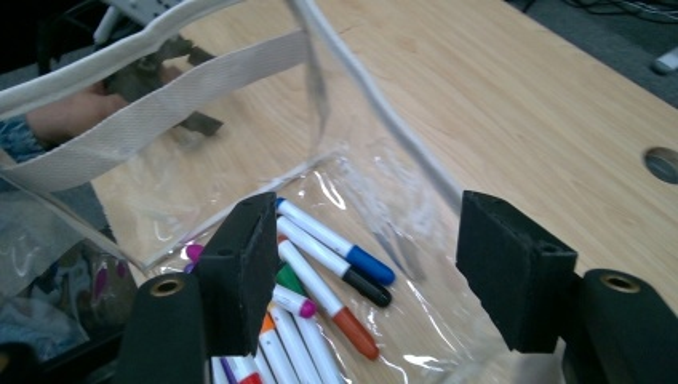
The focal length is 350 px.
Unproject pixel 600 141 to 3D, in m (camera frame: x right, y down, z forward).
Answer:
(0.296, -0.057, 0.390)

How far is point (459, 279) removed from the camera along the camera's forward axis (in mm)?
317

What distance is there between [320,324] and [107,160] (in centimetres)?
20.2

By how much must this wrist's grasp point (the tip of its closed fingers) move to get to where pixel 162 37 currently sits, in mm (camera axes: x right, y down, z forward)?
(-100, -87, 67)

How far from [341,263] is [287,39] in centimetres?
18.5

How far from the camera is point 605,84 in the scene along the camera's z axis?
43.3 centimetres

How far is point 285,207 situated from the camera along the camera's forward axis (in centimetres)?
33.4

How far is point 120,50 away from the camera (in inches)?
6.49

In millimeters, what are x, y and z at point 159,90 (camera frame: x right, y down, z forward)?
(-109, -62, 211)

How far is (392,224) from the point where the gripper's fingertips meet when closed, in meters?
0.236

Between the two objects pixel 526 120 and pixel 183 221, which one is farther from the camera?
pixel 526 120

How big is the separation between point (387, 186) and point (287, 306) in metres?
0.157

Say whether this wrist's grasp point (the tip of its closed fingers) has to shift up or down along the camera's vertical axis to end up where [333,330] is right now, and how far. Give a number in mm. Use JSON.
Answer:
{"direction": "down", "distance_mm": 111}

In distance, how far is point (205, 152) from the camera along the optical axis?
1.268 feet

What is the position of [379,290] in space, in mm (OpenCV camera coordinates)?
(35, 84, 297)

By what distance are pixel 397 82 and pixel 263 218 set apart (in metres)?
0.389

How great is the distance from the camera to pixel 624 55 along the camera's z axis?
1.386 metres

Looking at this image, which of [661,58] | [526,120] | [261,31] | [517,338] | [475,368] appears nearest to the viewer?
[517,338]

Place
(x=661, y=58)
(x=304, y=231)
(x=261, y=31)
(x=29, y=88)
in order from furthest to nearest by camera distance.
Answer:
(x=661, y=58) > (x=261, y=31) > (x=304, y=231) > (x=29, y=88)

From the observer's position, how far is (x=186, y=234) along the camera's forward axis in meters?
0.333

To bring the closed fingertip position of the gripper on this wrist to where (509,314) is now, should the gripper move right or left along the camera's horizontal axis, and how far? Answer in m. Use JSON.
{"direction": "right", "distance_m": 0.030}

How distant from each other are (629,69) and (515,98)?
135.3 centimetres

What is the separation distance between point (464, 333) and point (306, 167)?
0.715 ft

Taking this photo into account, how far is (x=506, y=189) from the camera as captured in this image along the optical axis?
36.1cm

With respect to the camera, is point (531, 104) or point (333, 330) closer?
point (333, 330)

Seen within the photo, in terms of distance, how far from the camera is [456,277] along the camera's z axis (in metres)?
0.318
